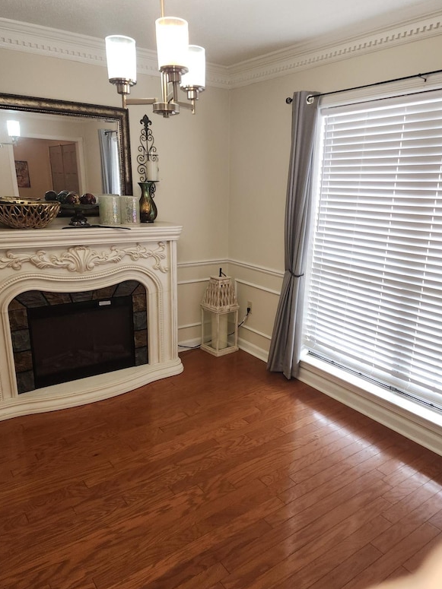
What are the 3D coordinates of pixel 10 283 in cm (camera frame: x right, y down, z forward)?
(-143, -7, 289)

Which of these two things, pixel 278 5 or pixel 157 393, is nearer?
pixel 278 5

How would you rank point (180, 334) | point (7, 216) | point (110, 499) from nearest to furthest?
1. point (110, 499)
2. point (7, 216)
3. point (180, 334)

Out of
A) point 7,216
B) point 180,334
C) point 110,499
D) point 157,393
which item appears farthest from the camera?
point 180,334

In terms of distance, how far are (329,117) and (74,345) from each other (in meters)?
2.60

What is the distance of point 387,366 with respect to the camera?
9.67 feet

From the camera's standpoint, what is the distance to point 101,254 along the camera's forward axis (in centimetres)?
321

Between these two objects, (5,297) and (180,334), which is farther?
(180,334)

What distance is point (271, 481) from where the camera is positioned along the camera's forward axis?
93.0 inches

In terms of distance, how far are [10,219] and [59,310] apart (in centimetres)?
74

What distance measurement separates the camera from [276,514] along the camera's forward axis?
83.7 inches

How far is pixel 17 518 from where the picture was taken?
82.1 inches

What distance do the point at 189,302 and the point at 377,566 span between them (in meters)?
2.82

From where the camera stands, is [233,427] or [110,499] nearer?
[110,499]

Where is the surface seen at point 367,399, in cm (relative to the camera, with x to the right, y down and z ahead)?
(108, 77, 305)

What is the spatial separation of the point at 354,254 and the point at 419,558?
1914 millimetres

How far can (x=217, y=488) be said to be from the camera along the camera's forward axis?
2.31 m

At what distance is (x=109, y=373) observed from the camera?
3.48m

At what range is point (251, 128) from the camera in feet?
12.6

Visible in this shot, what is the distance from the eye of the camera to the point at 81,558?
1870mm

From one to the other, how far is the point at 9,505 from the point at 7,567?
15.7 inches

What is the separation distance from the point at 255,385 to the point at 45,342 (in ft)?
5.56

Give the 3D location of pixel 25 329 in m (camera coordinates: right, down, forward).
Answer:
(-1.40, 0.25, 3.04)
